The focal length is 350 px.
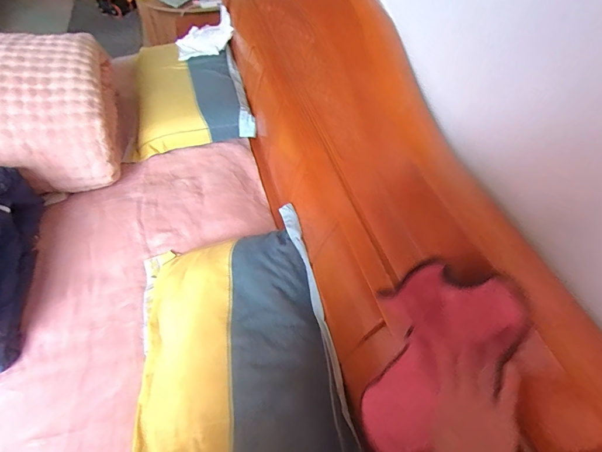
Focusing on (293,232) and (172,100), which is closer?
(293,232)

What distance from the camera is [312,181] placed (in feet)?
2.599

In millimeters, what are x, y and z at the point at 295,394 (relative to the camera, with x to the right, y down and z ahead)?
(-10, 306, 629)

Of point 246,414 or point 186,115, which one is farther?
point 186,115

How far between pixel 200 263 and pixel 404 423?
55.4 centimetres

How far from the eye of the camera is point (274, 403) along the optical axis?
62.6cm

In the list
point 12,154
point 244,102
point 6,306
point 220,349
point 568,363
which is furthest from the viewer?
point 244,102

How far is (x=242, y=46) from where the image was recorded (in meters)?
1.277

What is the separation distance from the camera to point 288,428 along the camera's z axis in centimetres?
60.1

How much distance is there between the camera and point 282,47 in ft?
3.086

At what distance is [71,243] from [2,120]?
351 mm

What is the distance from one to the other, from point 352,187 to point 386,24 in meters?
0.275

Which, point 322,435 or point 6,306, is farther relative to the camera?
point 6,306

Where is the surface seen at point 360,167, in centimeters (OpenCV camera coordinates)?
(11.0, -10.8, 63.5)

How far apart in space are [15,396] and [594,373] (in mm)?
954

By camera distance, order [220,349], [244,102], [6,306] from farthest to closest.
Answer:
[244,102]
[6,306]
[220,349]

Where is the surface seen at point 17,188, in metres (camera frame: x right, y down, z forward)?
(-0.706, -0.092, 0.859)

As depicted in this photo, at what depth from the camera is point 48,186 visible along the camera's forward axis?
937 millimetres

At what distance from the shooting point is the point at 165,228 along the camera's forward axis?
94.7cm

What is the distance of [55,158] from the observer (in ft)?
2.945

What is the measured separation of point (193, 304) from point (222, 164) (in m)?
0.523

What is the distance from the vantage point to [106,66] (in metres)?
1.144

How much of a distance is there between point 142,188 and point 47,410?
59.0 cm
